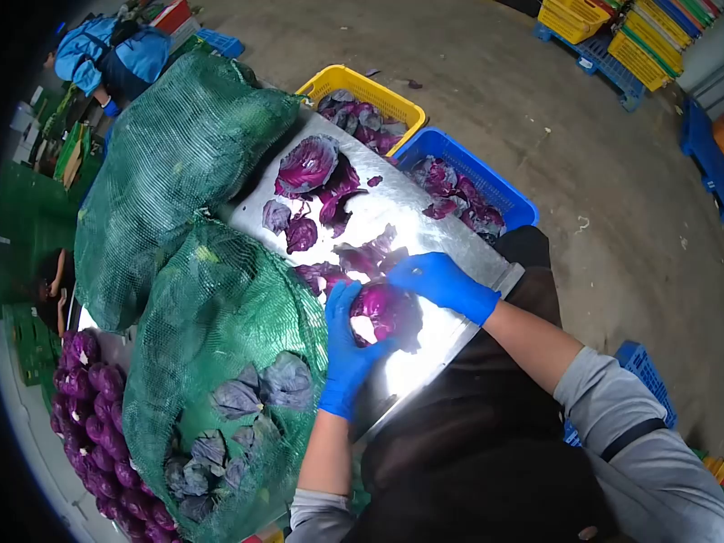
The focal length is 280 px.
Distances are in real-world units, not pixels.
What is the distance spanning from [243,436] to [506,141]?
176.0 cm

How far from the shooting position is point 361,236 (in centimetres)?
50.1

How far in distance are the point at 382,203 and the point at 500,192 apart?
82.5 centimetres

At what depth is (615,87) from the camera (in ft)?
4.155

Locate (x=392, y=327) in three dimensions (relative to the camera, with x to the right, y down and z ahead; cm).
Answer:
(4.0, 7.7, 37.5)

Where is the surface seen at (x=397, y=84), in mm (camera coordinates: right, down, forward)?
(169, -1153, 1430)

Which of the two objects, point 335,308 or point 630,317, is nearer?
point 335,308

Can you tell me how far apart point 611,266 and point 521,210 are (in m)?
0.890

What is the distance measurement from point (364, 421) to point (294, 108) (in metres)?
0.622

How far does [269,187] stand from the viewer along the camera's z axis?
555 millimetres

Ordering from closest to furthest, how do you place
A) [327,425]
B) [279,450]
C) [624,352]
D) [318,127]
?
1. [327,425]
2. [279,450]
3. [318,127]
4. [624,352]

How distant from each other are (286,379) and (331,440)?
0.654 ft

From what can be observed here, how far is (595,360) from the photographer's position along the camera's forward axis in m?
0.219

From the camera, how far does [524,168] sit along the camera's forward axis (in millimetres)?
1299

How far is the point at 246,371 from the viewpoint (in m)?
0.507

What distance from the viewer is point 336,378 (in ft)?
1.175

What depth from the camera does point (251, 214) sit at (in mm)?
549

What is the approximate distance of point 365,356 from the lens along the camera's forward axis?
359 mm

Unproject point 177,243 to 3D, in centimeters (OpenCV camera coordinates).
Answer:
(-37.2, -5.5, 46.7)

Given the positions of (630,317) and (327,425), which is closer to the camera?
(327,425)

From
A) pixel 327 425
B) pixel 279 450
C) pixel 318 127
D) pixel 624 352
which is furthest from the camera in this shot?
pixel 624 352

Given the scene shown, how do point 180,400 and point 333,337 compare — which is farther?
point 180,400

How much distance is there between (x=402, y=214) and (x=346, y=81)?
117.5 centimetres
